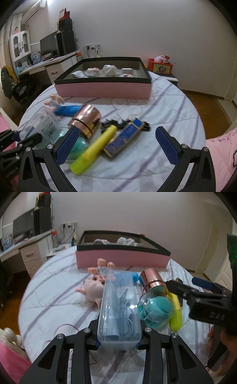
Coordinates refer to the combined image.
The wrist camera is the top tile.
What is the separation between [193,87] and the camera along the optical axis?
1.347 metres

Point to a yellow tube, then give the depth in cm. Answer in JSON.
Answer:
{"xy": [94, 147], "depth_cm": 11.7}

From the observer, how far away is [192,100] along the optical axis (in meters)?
1.257

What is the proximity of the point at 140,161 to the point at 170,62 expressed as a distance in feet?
4.996

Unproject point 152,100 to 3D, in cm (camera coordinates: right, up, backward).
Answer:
(9.1, 0.1, -22.1)

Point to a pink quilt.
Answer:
[222, 147]

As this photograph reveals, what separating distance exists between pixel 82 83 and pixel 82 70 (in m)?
0.225

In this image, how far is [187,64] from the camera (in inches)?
43.89

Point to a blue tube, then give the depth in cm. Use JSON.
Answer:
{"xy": [68, 110], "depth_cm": 18.9}

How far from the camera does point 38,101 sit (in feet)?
0.769

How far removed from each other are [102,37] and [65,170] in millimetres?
1449

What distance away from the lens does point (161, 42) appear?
39.92 inches

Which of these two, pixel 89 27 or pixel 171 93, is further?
pixel 89 27

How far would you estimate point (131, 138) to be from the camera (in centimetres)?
13.4

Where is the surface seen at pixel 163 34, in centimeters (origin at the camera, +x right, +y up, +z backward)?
(67.9, 96.3, -93.2)

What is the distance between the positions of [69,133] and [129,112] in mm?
136

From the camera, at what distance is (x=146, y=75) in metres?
0.250

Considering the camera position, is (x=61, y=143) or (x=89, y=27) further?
(x=89, y=27)

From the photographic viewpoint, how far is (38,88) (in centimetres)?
170.3

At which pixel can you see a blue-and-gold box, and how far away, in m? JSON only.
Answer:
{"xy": [126, 137], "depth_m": 0.133}

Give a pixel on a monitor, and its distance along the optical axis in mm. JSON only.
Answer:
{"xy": [49, 44], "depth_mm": 1000}

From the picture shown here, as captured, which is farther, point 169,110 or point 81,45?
point 81,45
